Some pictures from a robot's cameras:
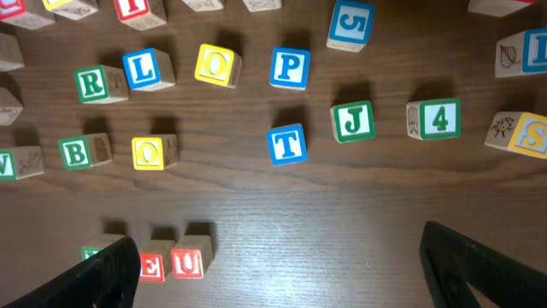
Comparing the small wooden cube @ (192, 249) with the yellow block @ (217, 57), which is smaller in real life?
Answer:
The yellow block
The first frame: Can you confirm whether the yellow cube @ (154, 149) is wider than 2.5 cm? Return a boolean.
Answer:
True
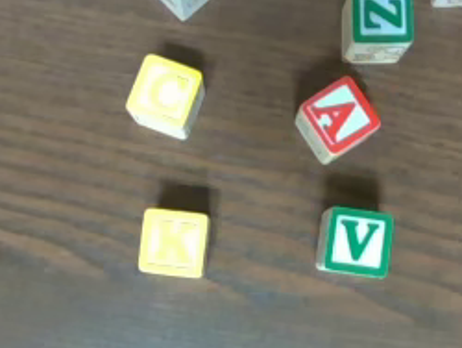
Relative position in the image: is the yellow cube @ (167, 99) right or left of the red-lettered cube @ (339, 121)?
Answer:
Left
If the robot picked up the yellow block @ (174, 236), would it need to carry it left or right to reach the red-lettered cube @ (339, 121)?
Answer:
Right
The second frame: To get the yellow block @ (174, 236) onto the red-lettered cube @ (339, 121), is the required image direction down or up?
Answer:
Up
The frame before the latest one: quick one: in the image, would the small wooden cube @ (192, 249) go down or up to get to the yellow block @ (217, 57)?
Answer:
Up
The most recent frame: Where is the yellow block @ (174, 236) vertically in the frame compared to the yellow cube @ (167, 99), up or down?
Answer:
Down
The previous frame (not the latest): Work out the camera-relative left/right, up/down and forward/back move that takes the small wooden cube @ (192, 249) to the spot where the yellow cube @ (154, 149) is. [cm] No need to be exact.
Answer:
Left 3 cm, then up 9 cm, then back 1 cm
